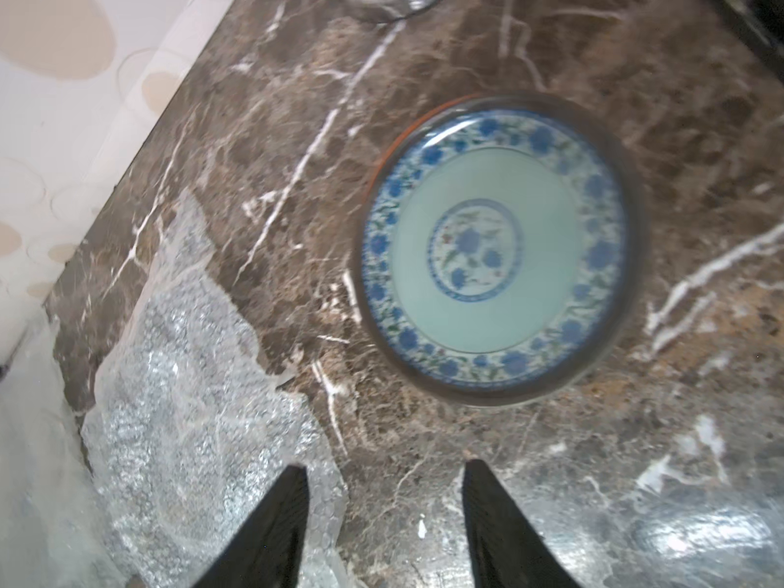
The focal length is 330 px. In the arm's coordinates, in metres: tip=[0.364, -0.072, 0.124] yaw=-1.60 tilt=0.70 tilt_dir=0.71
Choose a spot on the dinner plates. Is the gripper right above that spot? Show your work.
Dinner plates: at (495, 245)
Spot straight below the gripper: (468, 402)
Gap right in the picture ≈ 0.012 m
Gap up in the picture ≈ 0.077 m
Picture right, in the arm's axes = (cos(yaw), sin(yaw)) = (cos(-1.60), sin(-1.60)) = (-0.029, -1.000)
Picture up, in the arm's axes = (-sin(yaw), cos(yaw)) = (1.000, -0.029)
Move = gap right * picture right + gap up * picture up = 0.012 * (-0.029, -1.000) + 0.077 * (1.000, -0.029) = (0.077, -0.014) m
Target = tip + move = (0.364, -0.072) + (0.077, -0.014) = (0.441, -0.086) m
Distance to move = sqrt(0.077^2 + (-0.014)^2) = 0.078 m
Lined up (within 0.02 m)? 0.078 >= 0.02, so no
